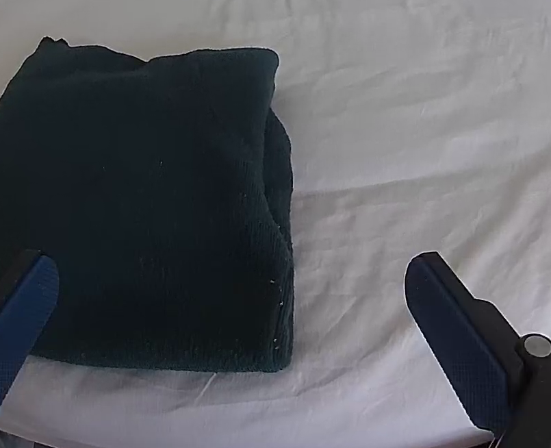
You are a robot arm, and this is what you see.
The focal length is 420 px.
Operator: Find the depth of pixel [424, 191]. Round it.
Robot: Approximately 33 centimetres.
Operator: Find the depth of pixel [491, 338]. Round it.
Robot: Approximately 8 centimetres.
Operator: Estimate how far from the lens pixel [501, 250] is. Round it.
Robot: Approximately 29 centimetres.
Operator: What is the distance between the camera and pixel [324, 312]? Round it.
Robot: Approximately 28 centimetres.
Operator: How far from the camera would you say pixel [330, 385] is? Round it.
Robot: Approximately 25 centimetres.
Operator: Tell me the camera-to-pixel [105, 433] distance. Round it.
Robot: Approximately 24 centimetres.
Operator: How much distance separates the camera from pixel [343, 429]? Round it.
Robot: Approximately 24 centimetres.
